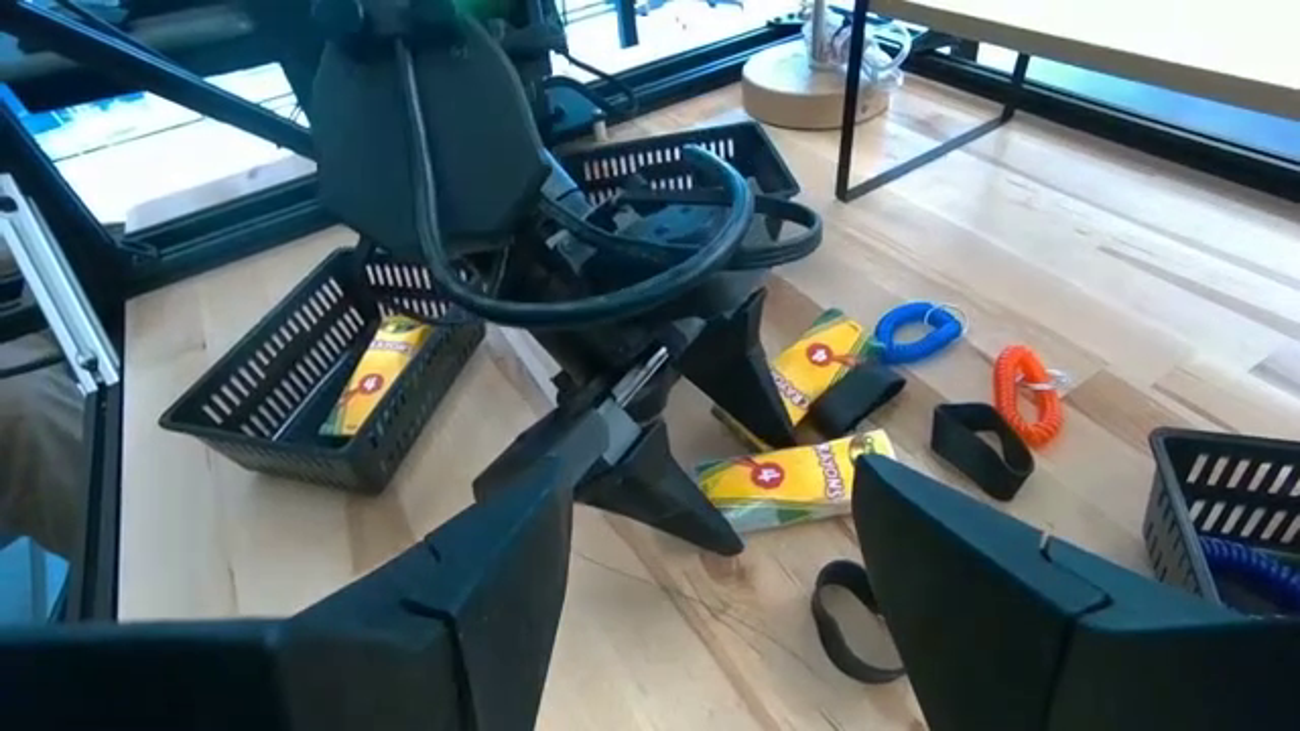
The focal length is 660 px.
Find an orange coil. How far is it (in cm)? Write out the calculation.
Location: (1018, 364)
Opposite edges: (998, 360), (1057, 432)
Size in pixels = √((1057 - 998)² + (432 - 360)²) = 93 px
True size ≈ 4.8 cm
Depth = focal length × true size / size in pixels = 660 × 4.8 / 93 = 34.1 cm
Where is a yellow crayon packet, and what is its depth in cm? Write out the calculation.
Location: (787, 486)
Opposite edges: (792, 448), (806, 518)
Size in pixels = √((806 - 792)² + (518 - 448)²) = 71 px
True size ≈ 3.3 cm
Depth = focal length × true size / size in pixels = 660 × 3.3 / 71 = 30.7 cm
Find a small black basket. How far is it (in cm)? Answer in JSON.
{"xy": [598, 165], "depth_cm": 49.9}
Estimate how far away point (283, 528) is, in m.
0.335
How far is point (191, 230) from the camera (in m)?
0.542
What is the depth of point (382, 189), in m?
0.182
